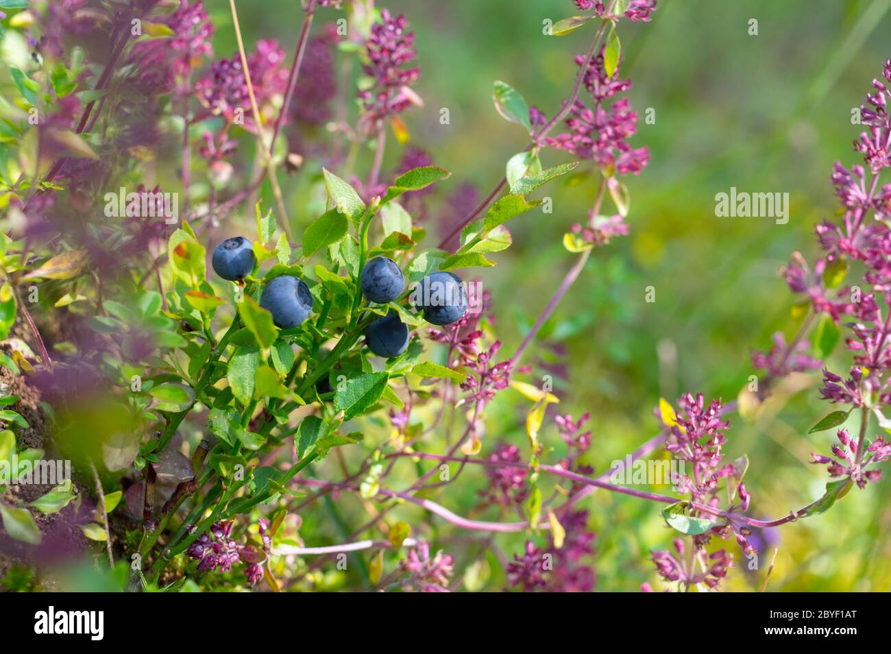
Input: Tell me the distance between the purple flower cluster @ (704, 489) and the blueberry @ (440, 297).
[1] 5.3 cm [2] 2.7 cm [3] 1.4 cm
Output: 1
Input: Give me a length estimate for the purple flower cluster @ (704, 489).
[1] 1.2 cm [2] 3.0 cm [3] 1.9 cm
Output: 2
